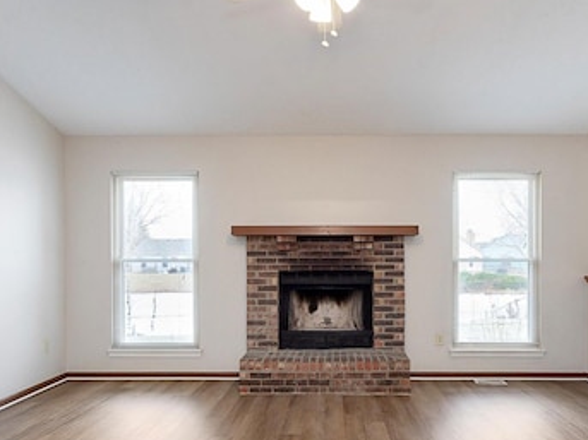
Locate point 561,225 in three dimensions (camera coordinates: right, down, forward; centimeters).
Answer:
(262, 6, 485)

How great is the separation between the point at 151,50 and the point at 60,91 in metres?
1.10

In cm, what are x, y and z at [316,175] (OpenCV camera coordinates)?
(23, -42, 508)

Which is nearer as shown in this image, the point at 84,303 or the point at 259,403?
the point at 259,403

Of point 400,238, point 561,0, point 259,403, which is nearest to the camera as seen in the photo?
point 561,0

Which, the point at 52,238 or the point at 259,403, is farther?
the point at 52,238

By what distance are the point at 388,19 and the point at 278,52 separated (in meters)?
0.87

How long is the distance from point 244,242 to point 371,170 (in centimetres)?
143

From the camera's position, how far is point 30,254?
471 centimetres

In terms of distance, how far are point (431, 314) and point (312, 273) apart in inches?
48.3

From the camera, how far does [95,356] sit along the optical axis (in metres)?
5.16

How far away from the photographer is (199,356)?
199 inches

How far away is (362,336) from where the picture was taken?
16.4ft

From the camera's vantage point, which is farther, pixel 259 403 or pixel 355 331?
pixel 355 331

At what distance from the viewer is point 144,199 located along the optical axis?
5326 mm

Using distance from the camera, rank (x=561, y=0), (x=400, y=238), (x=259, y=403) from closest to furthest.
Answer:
(x=561, y=0) → (x=259, y=403) → (x=400, y=238)

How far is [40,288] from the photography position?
15.8ft

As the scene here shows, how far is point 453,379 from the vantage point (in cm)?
476

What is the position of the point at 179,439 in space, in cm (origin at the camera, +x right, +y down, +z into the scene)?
(-74, 144, 333)

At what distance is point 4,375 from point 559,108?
205 inches

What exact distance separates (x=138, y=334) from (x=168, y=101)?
2303 mm

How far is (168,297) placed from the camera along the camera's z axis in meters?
5.21

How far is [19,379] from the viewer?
448cm
